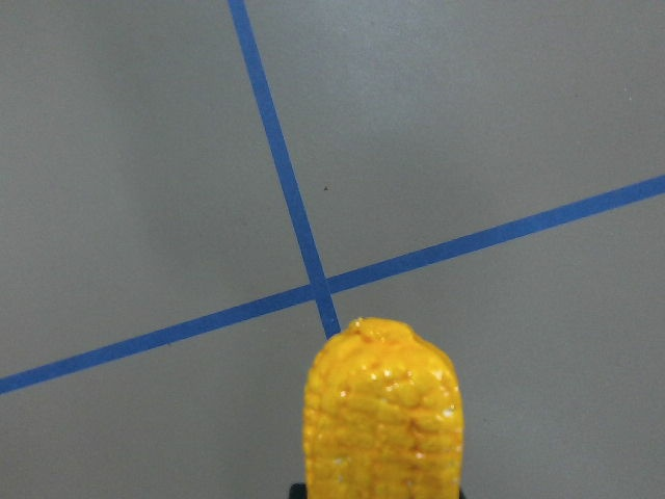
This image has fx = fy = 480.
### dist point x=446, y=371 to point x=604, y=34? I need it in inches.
9.8 in

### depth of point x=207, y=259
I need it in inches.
11.9 in

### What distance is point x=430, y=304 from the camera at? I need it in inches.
11.3 in

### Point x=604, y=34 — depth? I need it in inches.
11.0 in

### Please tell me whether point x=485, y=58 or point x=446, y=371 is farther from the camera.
point x=485, y=58

